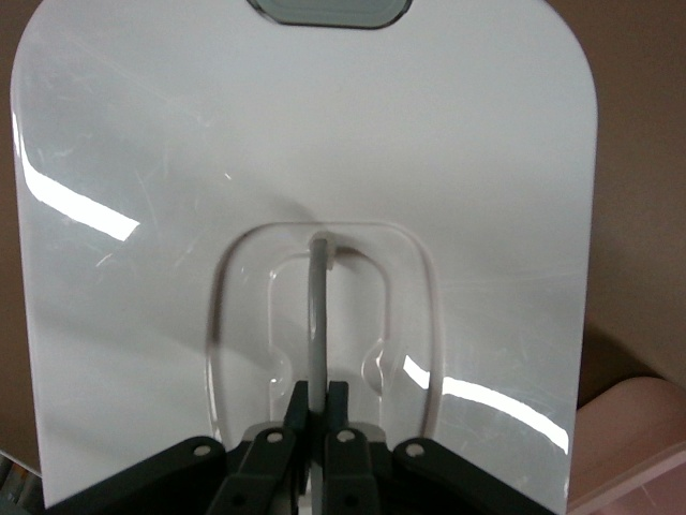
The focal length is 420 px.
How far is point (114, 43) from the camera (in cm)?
15.6
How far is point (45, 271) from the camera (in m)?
0.165
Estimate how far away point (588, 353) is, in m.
0.485
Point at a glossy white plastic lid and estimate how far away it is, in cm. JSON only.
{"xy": [194, 136], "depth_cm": 16.4}
